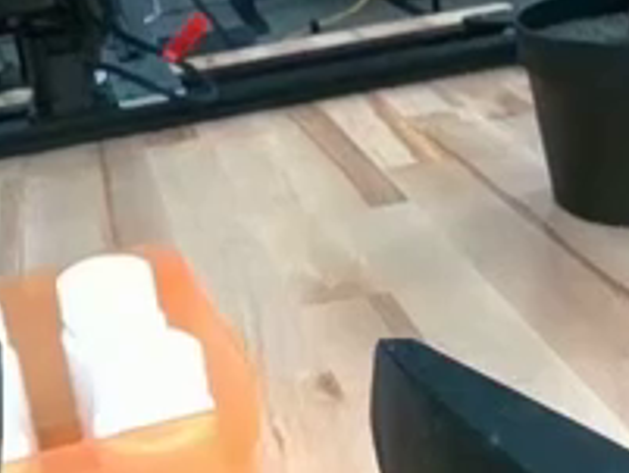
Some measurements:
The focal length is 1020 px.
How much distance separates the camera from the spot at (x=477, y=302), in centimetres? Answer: Approximately 48.8 centimetres.
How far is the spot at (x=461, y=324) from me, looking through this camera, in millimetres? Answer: 472 millimetres or so.
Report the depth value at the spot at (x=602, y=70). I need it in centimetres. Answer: It's 50.4 centimetres away.
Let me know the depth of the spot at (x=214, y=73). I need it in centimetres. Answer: Around 79.6 centimetres.
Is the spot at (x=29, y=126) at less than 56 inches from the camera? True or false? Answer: true
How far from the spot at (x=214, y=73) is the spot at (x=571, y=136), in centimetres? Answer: It's about 33.8 centimetres.
